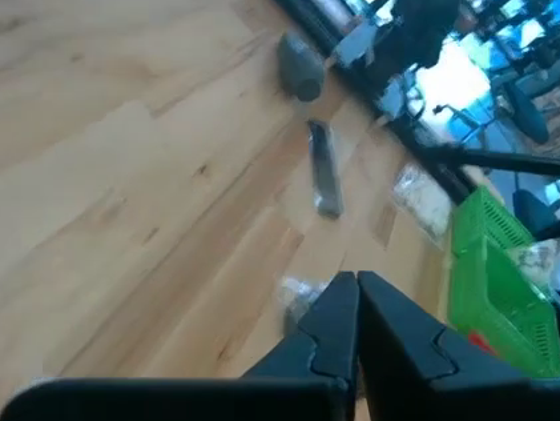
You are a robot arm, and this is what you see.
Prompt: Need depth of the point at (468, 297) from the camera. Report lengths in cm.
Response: Depth: 45 centimetres.

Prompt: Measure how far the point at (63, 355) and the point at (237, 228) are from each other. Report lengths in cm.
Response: It comes to 15 centimetres.

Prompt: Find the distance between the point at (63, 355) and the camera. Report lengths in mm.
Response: Its depth is about 227 millimetres.

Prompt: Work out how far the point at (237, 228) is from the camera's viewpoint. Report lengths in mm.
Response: The point at (237, 228) sits about 341 millimetres away.

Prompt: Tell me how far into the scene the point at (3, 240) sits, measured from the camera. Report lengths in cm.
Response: Around 24 centimetres.

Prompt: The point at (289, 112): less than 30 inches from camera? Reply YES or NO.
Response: YES.

